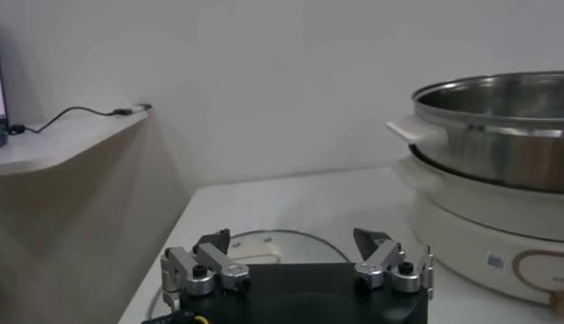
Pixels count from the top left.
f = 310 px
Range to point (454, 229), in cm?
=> about 38.4 cm
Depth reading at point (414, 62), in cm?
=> about 68.6 cm
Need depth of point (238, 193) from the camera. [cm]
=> about 72.3 cm
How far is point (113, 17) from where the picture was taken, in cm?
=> about 66.3 cm
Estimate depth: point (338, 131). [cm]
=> about 74.4 cm
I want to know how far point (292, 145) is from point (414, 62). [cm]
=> about 33.0 cm
